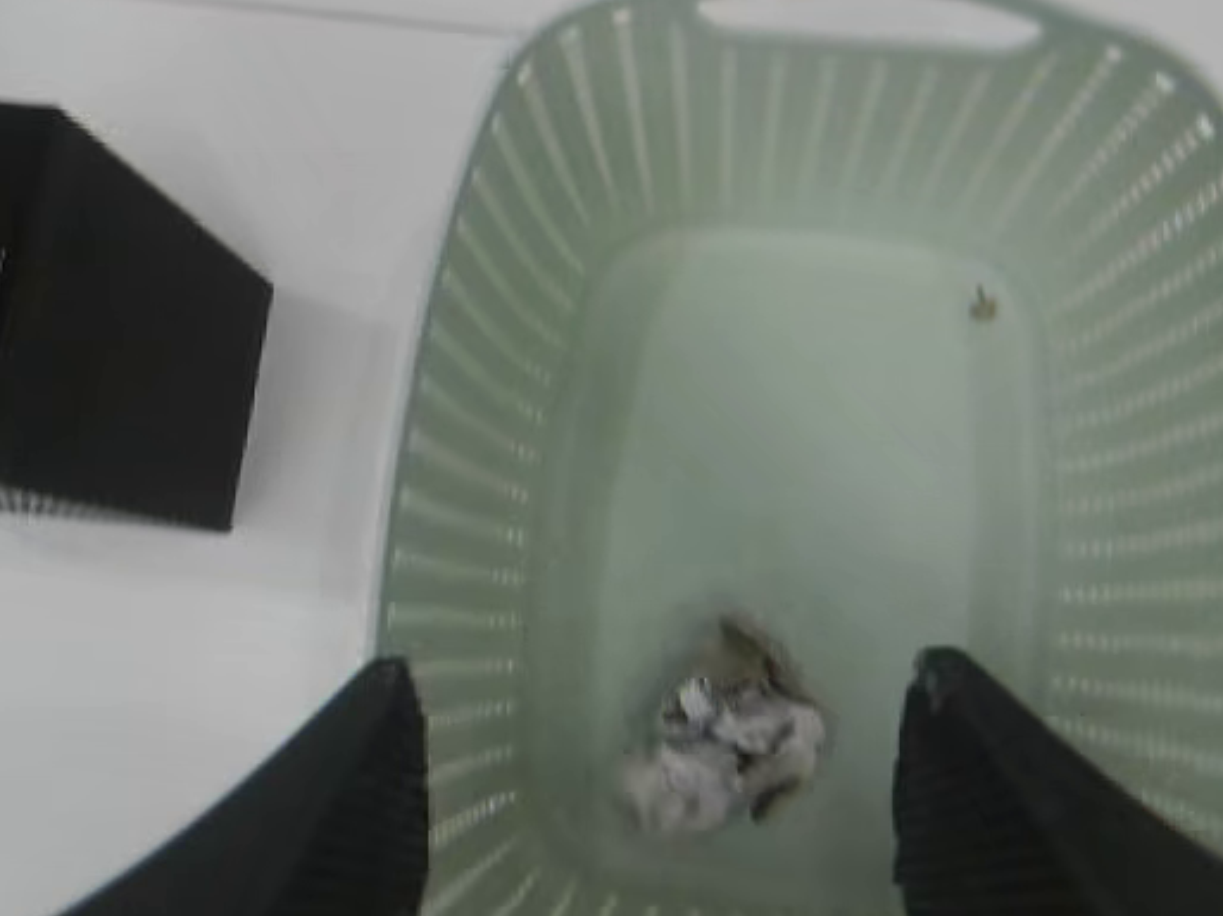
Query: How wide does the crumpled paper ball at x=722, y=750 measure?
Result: 0.037 m
